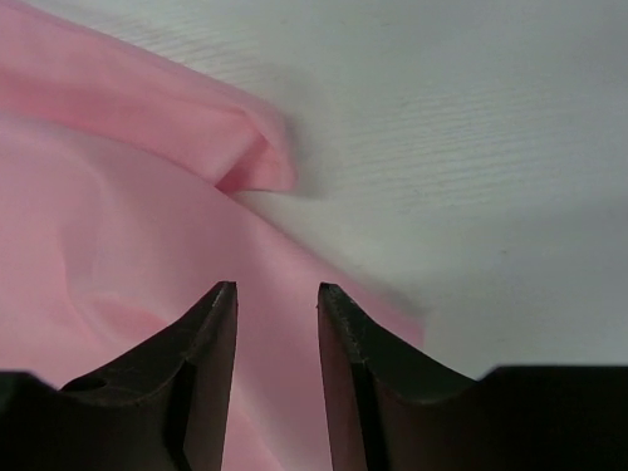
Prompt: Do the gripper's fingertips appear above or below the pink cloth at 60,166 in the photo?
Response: The gripper's fingertips appear below the pink cloth at 60,166 in the photo.

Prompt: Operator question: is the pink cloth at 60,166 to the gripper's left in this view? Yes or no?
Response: yes

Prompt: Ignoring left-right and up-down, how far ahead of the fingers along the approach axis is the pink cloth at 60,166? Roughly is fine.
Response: 6 centimeters from the fingertips.

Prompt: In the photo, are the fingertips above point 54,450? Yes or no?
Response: Yes.

